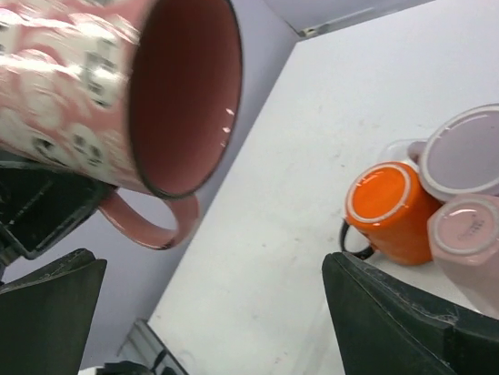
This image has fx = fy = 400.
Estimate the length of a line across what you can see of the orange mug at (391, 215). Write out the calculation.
Actual span ≈ 10.2 cm
Edges: (385, 255), (399, 162)
Apparent span = sqrt((399 - 385)^2 + (255 - 162)^2) = 94 px
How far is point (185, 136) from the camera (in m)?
0.210
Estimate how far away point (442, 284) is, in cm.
40.0
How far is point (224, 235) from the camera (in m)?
0.757
